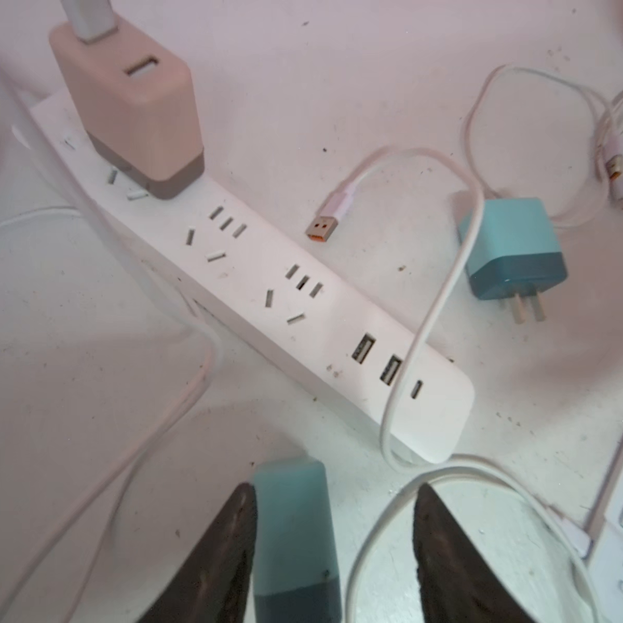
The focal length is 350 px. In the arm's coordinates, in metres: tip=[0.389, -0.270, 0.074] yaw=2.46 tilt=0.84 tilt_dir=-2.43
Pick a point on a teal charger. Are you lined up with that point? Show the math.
Teal charger: at (294, 529)
Where the gripper would land, going straight down: (319, 493)
Offset right in the picture ~ -0.008 m
Offset up in the picture ~ -0.009 m
Picture right, in the arm's axes = (cos(yaw), sin(yaw)) = (cos(2.46), sin(2.46)) = (-0.777, 0.630)
Picture up, in the arm's axes = (-sin(yaw), cos(yaw)) = (-0.630, -0.777)
Move = offset right * picture right + offset up * picture up = -0.008 * (-0.777, 0.630) + (-0.009) * (-0.630, -0.777) = (0.012, 0.002) m
New position = tip + move = (0.389, -0.270) + (0.012, 0.002) = (0.401, -0.268) m
Length of the move = sqrt(0.012**2 + 0.002**2) = 0.012 m
Lined up (within 0.02 m)? 0.012 < 0.02, so yes
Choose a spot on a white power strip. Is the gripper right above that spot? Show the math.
White power strip: at (262, 280)
Where the gripper would land, going straight down: (319, 493)
Offset right in the picture ~ -0.023 m
Offset up in the picture ~ 0.075 m
Picture right, in the arm's axes = (cos(yaw), sin(yaw)) = (cos(2.46), sin(2.46)) = (-0.777, 0.630)
Picture up, in the arm's axes = (-sin(yaw), cos(yaw)) = (-0.630, -0.777)
Move = offset right * picture right + offset up * picture up = -0.023 * (-0.777, 0.630) + 0.075 * (-0.630, -0.777) = (-0.029, -0.073) m
New position = tip + move = (0.389, -0.270) + (-0.029, -0.073) = (0.360, -0.343) m
Length of the move = sqrt((-0.029)**2 + (-0.073)**2) = 0.079 m
Lined up (within 0.02 m)? 0.079 >= 0.02, so no
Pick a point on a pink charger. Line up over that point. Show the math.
Pink charger: at (127, 103)
Where the gripper would land, going straight down: (319, 493)
Offset right in the picture ~ -0.069 m
Offset up in the picture ~ 0.110 m
Picture right, in the arm's axes = (cos(yaw), sin(yaw)) = (cos(2.46), sin(2.46)) = (-0.777, 0.630)
Picture up, in the arm's axes = (-sin(yaw), cos(yaw)) = (-0.630, -0.777)
Move = offset right * picture right + offset up * picture up = -0.069 * (-0.777, 0.630) + 0.110 * (-0.630, -0.777) = (-0.016, -0.129) m
New position = tip + move = (0.389, -0.270) + (-0.016, -0.129) = (0.373, -0.399) m
Length of the move = sqrt((-0.016)**2 + (-0.129)**2) = 0.130 m
Already lined up (within 0.02 m)? 0.130 >= 0.02, so no
